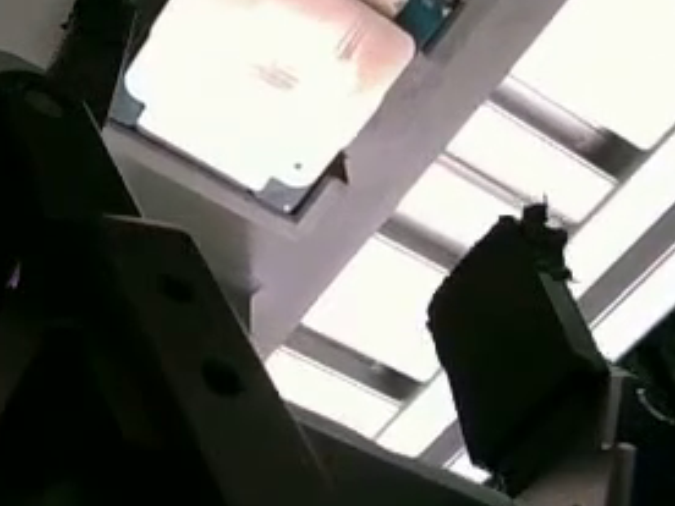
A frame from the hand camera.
From the look of it, the spot at column 553, row 145 is twenty-two centimetres from the camera.
Between the spot at column 52, row 128 and the spot at column 280, row 380, the one more in the foreground is the spot at column 52, row 128.
From where the picture was taken, the spot at column 624, row 64 is about twenty-one centimetres away.
